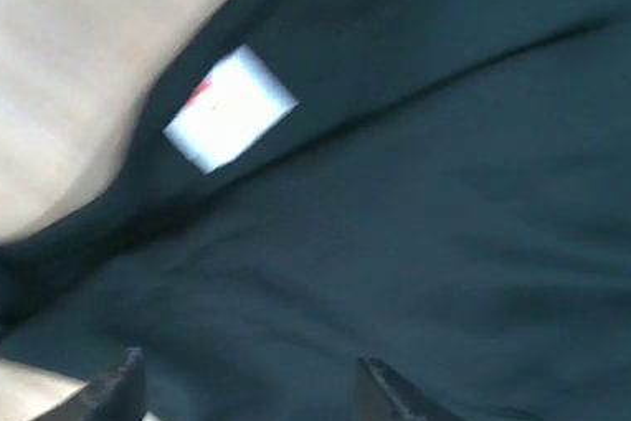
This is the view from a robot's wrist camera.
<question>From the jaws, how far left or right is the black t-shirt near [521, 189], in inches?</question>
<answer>3.8 in right, approximately.</answer>
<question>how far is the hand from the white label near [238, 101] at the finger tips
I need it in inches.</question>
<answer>Estimated at 4.2 in.</answer>
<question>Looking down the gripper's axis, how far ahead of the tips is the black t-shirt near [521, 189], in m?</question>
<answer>0.096 m more.</answer>
